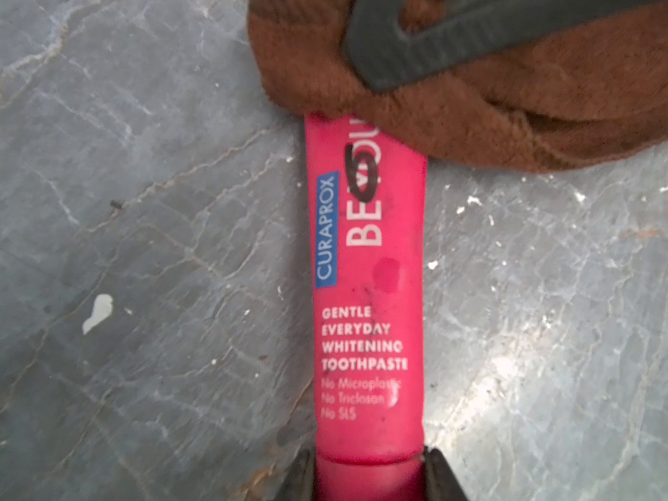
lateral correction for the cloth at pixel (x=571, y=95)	right 56mm
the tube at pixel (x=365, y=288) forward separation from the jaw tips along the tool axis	14mm
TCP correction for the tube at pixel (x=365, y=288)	left 0mm and up 44mm
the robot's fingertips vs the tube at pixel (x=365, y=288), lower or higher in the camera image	lower
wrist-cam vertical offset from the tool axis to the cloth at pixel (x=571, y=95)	up 85mm
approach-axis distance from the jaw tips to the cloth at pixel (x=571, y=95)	43mm
